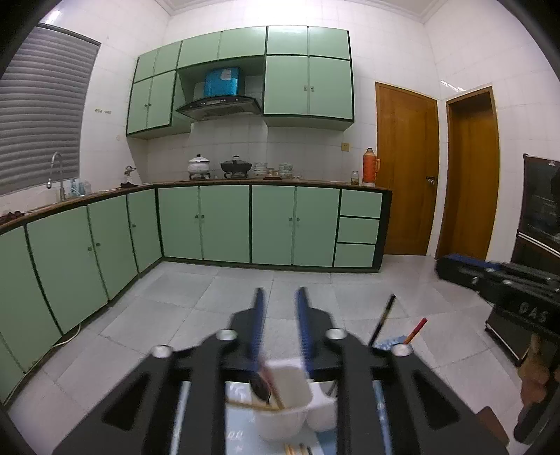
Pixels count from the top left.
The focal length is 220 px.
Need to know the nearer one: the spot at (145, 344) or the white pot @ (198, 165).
The spot at (145, 344).
